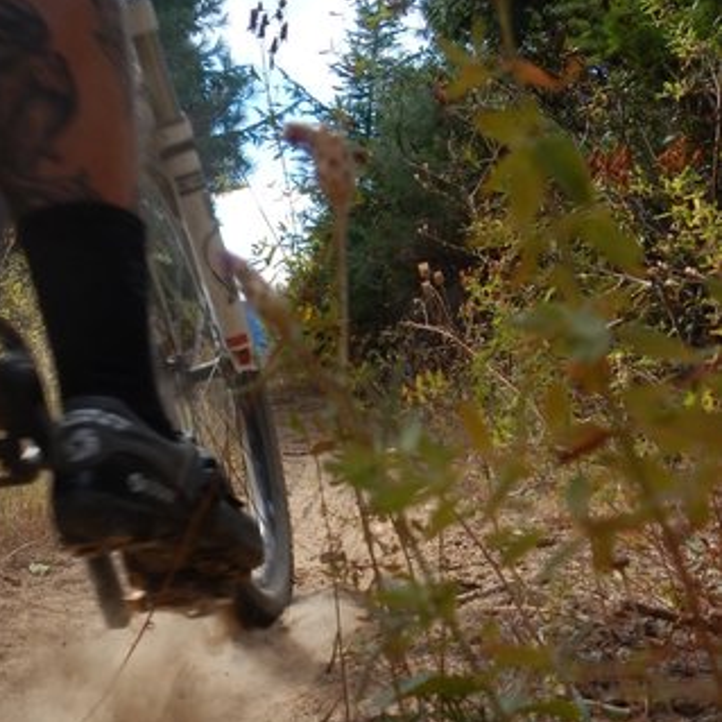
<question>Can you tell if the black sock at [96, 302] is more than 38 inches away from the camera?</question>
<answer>Yes</answer>
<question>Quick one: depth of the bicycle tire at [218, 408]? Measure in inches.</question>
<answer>Roughly 96.3 inches.</answer>
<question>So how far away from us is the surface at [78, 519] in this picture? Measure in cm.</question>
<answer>It's roughly 153.3 centimetres from the lens.</answer>
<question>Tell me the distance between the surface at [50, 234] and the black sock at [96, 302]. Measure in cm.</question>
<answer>Just about 5.9 centimetres.</answer>
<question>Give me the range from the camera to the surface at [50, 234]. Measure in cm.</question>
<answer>Around 156.1 centimetres.</answer>
